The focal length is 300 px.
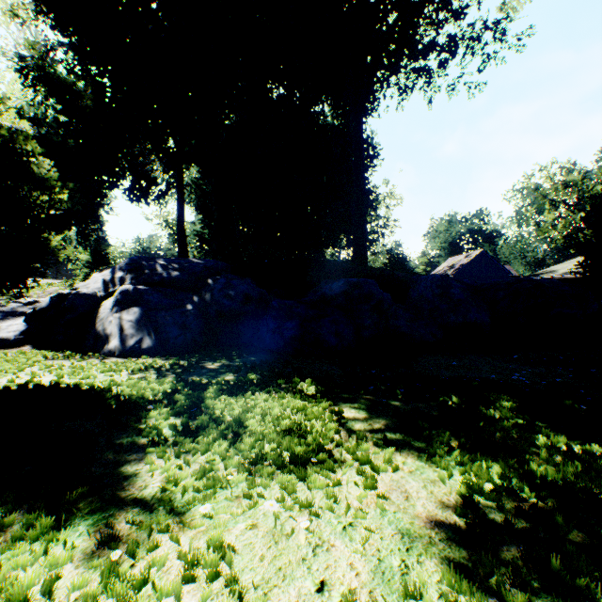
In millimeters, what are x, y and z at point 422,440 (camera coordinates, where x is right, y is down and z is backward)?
(1205, 1382, -2979)

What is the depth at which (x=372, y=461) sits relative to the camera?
261 cm

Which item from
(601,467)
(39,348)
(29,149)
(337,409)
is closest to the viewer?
(601,467)

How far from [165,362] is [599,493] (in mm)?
6564

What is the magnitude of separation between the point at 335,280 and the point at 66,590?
9.53 meters

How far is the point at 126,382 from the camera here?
4.85 m

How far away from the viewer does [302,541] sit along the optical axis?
169cm

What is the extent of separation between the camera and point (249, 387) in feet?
15.9

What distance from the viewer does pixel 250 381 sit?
16.5 feet

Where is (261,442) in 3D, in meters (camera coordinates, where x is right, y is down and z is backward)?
(-0.36, 1.31, -2.78)

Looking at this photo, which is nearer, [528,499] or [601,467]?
[528,499]

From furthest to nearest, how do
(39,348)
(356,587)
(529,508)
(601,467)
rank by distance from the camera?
(39,348)
(601,467)
(529,508)
(356,587)

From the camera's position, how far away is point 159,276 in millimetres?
9719

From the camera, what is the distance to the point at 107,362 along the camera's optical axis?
6.67 metres

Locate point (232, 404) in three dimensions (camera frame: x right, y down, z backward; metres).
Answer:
(-0.87, 1.33, -3.84)

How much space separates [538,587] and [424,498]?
718 mm

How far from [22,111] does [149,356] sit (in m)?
40.8

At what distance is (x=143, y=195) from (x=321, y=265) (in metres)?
22.2

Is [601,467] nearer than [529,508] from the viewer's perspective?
No

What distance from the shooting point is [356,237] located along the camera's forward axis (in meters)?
14.7

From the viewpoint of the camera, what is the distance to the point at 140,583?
1348 millimetres

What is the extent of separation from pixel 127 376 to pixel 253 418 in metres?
3.37

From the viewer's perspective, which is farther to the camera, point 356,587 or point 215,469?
point 215,469
